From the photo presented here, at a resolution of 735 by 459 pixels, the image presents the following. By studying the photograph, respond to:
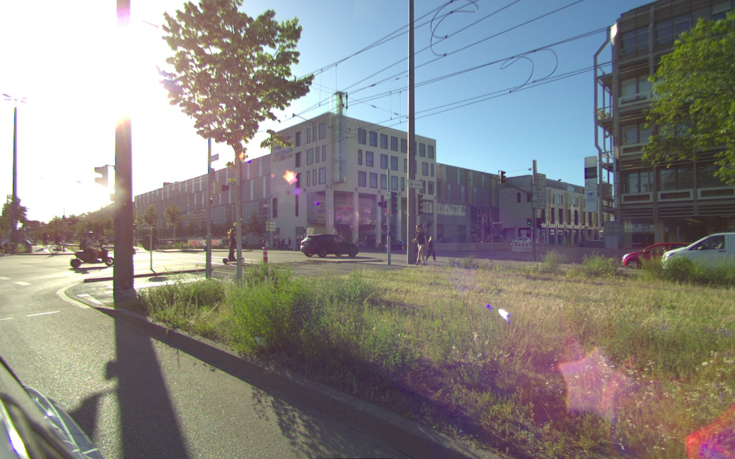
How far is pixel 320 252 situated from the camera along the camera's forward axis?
2735 centimetres

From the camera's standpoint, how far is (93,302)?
27.4ft

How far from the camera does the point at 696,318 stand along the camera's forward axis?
232 inches

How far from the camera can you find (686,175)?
1359 inches

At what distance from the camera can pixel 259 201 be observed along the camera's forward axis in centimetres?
7546

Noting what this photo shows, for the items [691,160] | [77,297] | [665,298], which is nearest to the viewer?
[665,298]

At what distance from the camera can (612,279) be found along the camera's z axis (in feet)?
35.8

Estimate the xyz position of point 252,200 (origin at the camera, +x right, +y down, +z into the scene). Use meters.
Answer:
(-22.30, -5.46, 77.59)

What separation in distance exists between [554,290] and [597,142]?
3287 centimetres

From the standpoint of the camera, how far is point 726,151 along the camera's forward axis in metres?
27.9

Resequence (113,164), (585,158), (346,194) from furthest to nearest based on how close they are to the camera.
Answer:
(346,194) → (585,158) → (113,164)

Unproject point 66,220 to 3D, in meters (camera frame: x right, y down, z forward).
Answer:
(-30.34, -0.83, 39.24)

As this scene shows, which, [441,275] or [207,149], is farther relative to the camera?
[441,275]

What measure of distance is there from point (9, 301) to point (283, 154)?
62049 mm

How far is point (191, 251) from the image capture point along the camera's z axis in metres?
43.1

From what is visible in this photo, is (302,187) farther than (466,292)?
Yes

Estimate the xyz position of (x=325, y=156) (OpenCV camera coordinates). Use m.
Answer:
(-5.78, -10.99, 60.20)

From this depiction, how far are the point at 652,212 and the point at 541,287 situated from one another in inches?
1161

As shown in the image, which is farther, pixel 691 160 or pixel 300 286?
pixel 691 160

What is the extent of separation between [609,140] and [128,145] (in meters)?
43.0

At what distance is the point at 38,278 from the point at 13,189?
3081 cm

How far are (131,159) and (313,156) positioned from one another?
5311 centimetres

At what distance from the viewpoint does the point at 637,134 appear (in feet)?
107
